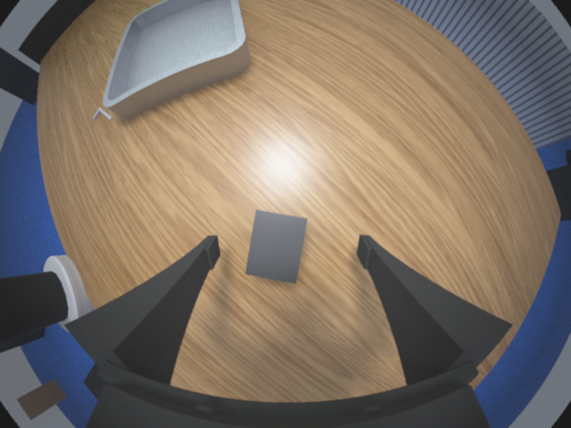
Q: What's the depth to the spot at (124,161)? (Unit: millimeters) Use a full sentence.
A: In this image, the depth of the spot at (124,161) is roughly 148 millimeters.
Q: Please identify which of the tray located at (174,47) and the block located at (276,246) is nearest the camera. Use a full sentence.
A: Looking at the tray located at (174,47) and the block located at (276,246), what sits nearer the lens is the block.
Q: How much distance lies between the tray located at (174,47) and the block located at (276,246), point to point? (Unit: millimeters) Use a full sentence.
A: Measured in 3D, the distance from the tray located at (174,47) to the block located at (276,246) is 228 millimeters.
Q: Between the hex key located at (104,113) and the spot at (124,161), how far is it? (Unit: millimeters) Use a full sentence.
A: The vector from the spot at (124,161) to the hex key located at (104,113) has a length of 79 millimeters.
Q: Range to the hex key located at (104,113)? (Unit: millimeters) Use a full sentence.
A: Measured from the camera, the hex key located at (104,113) is 151 millimeters away.
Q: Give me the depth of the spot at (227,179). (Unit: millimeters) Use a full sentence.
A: The distance between the camera and the spot at (227,179) comes out to 143 millimeters.
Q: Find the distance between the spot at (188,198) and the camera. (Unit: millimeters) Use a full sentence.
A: The spot at (188,198) is at a depth of 143 millimeters.
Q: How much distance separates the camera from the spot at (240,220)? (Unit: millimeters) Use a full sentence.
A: The range from the camera to the spot at (240,220) is 141 millimeters.
